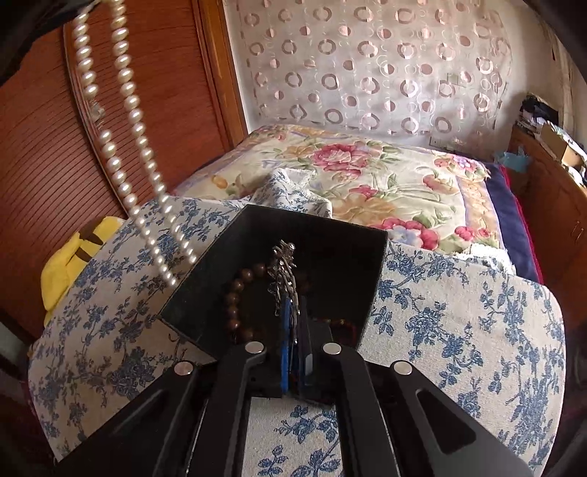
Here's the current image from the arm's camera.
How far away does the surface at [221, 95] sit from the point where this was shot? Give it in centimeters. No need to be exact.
The depth is 102 cm.
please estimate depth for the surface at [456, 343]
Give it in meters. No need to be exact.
Estimated at 0.14 m.
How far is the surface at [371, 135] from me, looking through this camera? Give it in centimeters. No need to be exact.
About 169 cm from the camera.
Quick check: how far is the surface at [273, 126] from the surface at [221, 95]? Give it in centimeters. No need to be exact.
About 38 cm.
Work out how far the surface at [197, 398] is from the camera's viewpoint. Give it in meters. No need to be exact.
Looks like 0.06 m.
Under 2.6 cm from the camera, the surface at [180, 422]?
no
